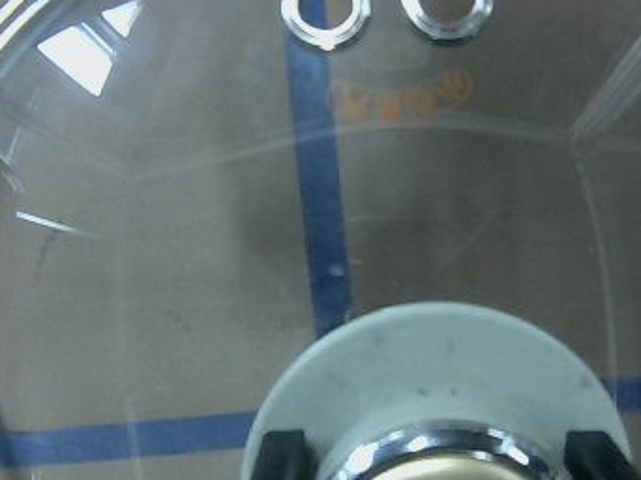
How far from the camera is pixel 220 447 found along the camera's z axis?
217 mm

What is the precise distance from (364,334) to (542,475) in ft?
0.126

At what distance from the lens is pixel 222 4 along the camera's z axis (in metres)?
0.195

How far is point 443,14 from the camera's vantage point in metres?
0.193

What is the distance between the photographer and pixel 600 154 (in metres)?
0.197

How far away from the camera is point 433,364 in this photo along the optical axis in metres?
0.142

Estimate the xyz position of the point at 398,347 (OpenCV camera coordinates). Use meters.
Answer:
(0.013, 0.018, 0.144)

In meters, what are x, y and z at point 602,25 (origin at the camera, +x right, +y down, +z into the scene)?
(0.062, -0.047, 0.190)

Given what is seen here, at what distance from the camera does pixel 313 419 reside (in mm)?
144

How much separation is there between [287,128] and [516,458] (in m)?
0.102

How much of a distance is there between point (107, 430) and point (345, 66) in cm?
10.3

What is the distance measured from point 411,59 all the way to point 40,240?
0.094 metres

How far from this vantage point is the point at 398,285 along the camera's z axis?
0.681ft

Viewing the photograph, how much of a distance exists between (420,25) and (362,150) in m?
0.031

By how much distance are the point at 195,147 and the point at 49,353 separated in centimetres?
6.0

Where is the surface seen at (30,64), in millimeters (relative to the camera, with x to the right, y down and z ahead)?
(-62, -38, 195)

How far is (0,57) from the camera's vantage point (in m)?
0.194

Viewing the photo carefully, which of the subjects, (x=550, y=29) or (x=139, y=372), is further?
(x=139, y=372)

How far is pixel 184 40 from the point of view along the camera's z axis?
0.196 meters
